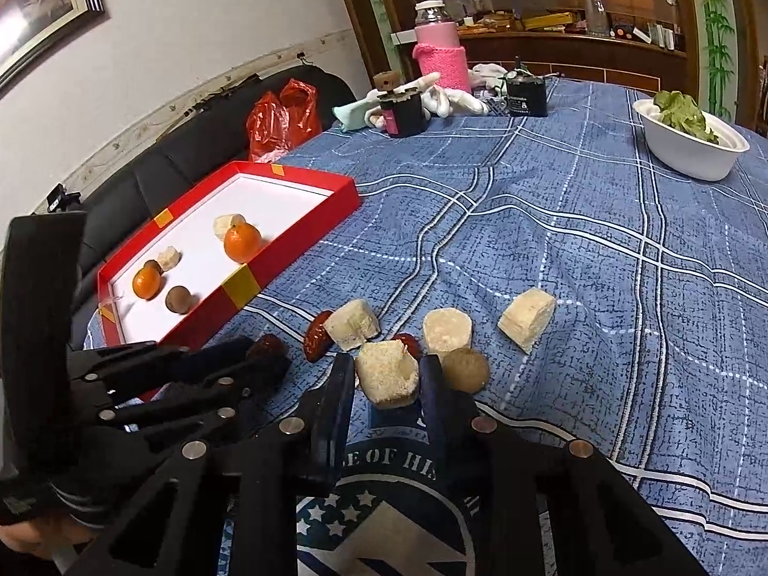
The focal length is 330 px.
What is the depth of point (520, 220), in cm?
20.2
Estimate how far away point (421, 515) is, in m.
0.105
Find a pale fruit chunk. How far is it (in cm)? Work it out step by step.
Pixel: (388, 374)
Edges: (383, 341), (392, 407)
Size in pixels = √((392 - 383)² + (407 - 341)²) = 67 px
Real size ≈ 2.5 cm
Distance from the camera = focal length · real size / size in pixels = 330 · 2.5 / 67 = 12.3 cm
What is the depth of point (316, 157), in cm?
40.5
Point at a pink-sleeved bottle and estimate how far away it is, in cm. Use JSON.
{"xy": [437, 55], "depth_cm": 41.5}
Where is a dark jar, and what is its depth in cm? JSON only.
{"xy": [403, 113], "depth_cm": 38.7}
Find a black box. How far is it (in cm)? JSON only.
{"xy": [525, 95], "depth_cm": 35.7}
